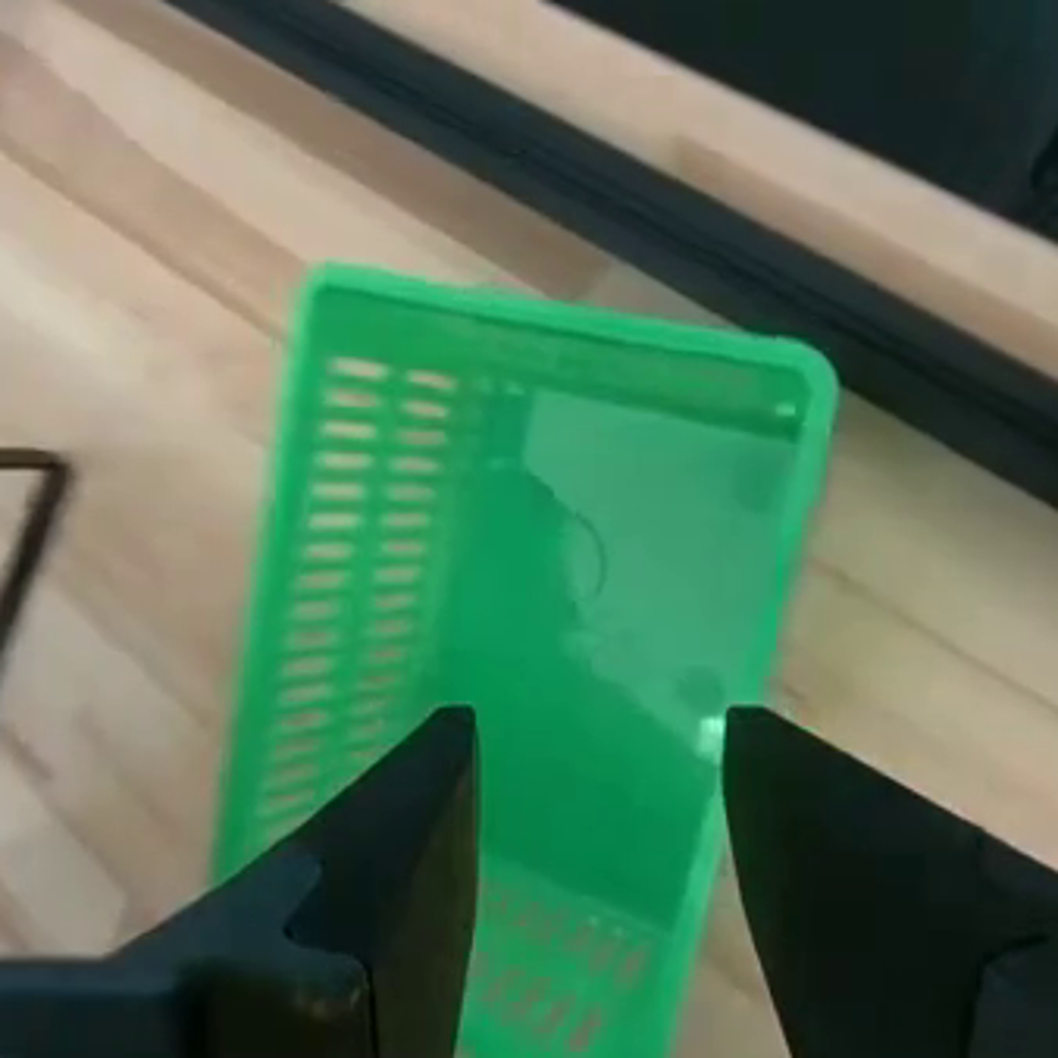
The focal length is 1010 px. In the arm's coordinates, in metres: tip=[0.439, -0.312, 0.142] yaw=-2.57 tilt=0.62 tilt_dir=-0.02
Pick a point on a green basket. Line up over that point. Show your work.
Green basket: at (549, 458)
Going straight down, the gripper lands at: (879, 640)
Gap right in the picture ~ -0.079 m
Gap up in the picture ~ 0.043 m
Picture right, in the arm's axes = (cos(yaw), sin(yaw)) = (cos(-2.57), sin(-2.57)) = (-0.841, -0.541)
Picture up, in the arm's axes = (-sin(yaw), cos(yaw)) = (0.541, -0.841)
Move = gap right * picture right + gap up * picture up = -0.079 * (-0.841, -0.541) + 0.043 * (0.541, -0.841) = (0.090, 0.007) m
Target = tip + move = (0.439, -0.312) + (0.090, 0.007) = (0.529, -0.305) m
Length of the move = sqrt(0.090**2 + 0.007**2) = 0.090 m
Already lined up (within 0.02 m)? 0.090 >= 0.02, so no
